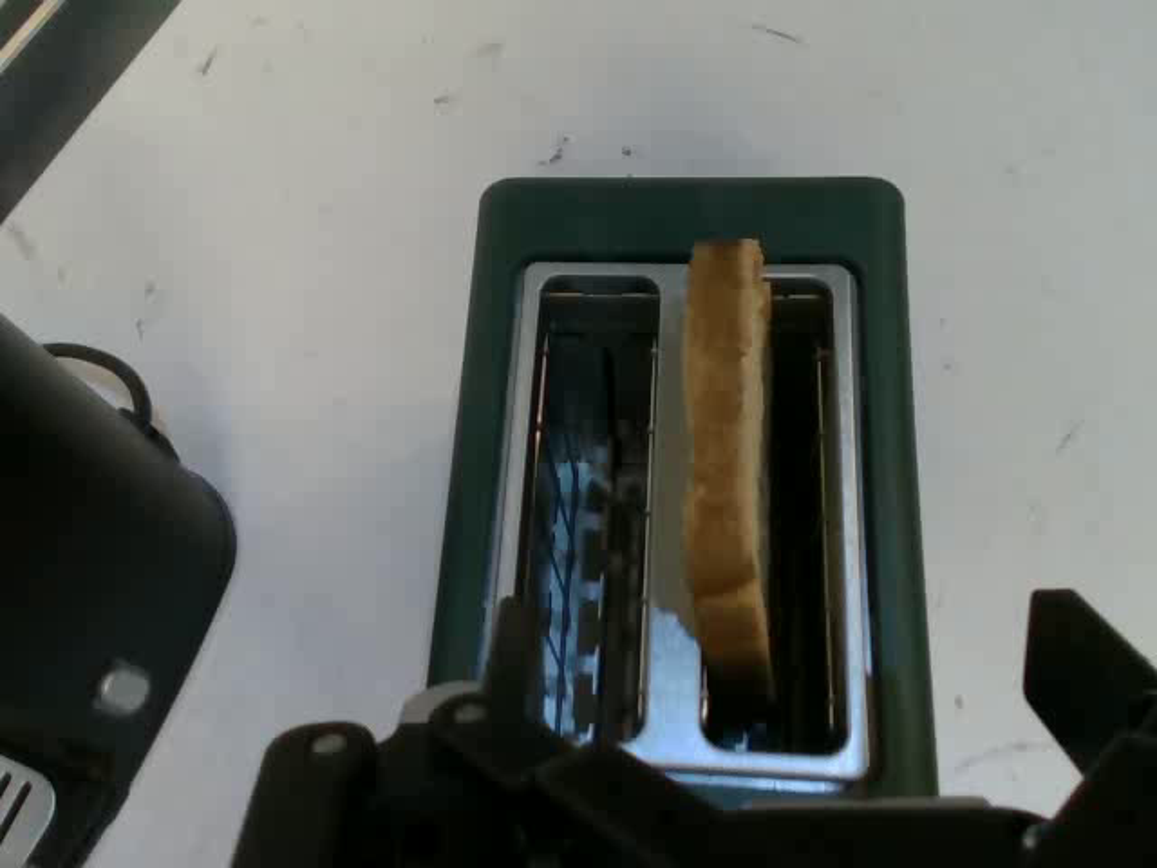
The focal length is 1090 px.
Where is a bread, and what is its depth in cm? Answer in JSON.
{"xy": [729, 297], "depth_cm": 25.4}
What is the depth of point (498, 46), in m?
0.55
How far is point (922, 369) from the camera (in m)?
0.46
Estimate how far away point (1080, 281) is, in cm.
47.2
